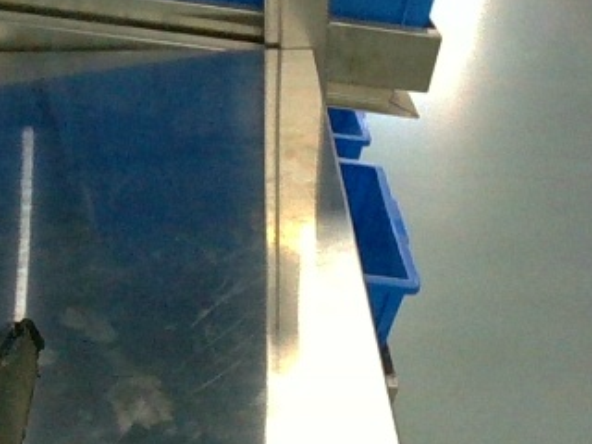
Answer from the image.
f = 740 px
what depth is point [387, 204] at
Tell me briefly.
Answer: Its depth is about 1.158 meters.
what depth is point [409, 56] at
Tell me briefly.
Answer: Its depth is about 0.821 meters.
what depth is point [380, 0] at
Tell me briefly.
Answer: Its depth is about 0.818 meters.
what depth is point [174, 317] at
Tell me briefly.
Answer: Its depth is about 0.418 meters.
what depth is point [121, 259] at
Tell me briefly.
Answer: Its depth is about 0.459 meters.
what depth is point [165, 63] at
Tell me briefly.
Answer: Its depth is about 0.714 meters.
